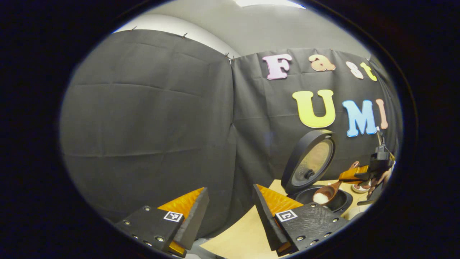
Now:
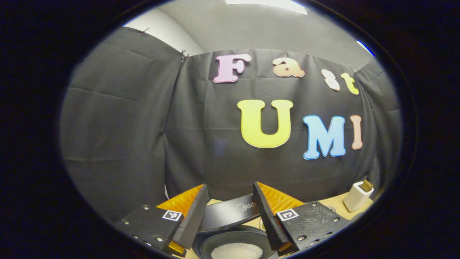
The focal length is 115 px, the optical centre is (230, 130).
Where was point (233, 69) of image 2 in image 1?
[281, 68]
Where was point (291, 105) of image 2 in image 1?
[332, 93]
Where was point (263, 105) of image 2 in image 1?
[312, 95]
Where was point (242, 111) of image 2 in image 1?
[297, 100]
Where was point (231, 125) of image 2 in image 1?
[290, 111]
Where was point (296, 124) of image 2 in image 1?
[338, 108]
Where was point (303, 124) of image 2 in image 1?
[343, 108]
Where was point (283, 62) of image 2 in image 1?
[316, 58]
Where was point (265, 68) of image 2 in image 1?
[305, 65]
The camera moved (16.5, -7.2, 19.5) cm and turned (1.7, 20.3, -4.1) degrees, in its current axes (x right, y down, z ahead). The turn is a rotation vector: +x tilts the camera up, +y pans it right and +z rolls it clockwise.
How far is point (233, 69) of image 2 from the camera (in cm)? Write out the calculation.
Match in image 1: (281, 68)
Lens distortion: too large to triangulate
Depth ≈ 77.8 cm
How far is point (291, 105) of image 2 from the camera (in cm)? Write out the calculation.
Match in image 1: (332, 93)
Lens distortion: too large to triangulate
Depth ≈ 62.7 cm
